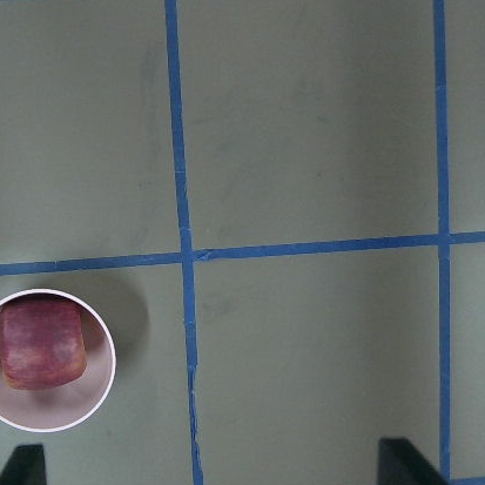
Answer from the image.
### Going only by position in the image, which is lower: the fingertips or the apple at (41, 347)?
the fingertips

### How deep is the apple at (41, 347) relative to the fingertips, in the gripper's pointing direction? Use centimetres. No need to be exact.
27 centimetres

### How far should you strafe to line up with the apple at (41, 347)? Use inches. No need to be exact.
left 4 inches

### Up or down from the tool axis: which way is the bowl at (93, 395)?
down

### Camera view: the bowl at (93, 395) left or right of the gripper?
left

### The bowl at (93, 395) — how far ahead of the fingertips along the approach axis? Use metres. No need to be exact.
0.30 metres

